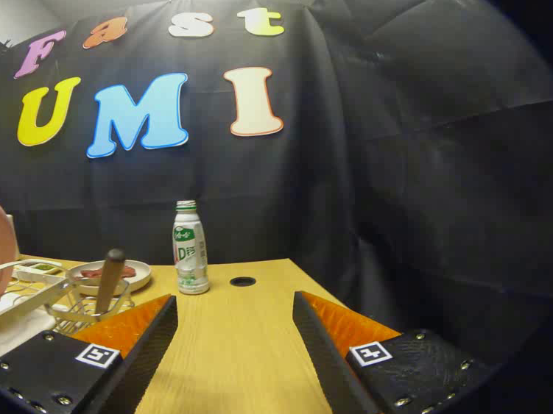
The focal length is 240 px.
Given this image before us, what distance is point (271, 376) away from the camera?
0.541ft

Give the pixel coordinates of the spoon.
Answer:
(110,275)

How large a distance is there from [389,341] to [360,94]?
2.668 ft

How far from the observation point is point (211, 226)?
2.122 feet

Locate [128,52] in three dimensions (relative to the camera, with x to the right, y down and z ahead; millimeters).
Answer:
(-547, -705, 619)

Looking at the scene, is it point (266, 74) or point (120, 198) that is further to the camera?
point (266, 74)

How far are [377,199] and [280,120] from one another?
40.2cm

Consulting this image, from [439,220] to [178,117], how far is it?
0.803m

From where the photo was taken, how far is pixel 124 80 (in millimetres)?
616

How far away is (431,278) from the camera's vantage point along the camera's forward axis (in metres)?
0.496

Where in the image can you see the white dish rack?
(3, 310)

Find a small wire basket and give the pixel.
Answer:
(84, 308)

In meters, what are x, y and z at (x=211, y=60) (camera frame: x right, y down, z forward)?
(-0.210, -0.608, 0.695)

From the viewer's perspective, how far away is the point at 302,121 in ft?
2.406

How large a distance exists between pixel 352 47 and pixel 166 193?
88.1 centimetres

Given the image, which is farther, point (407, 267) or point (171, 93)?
point (171, 93)

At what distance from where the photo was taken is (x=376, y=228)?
0.659 meters

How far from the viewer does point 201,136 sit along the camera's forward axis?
2.166 ft

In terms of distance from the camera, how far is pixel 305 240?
716 mm

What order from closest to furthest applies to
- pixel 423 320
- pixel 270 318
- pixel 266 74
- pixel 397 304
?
pixel 270 318 < pixel 423 320 < pixel 397 304 < pixel 266 74
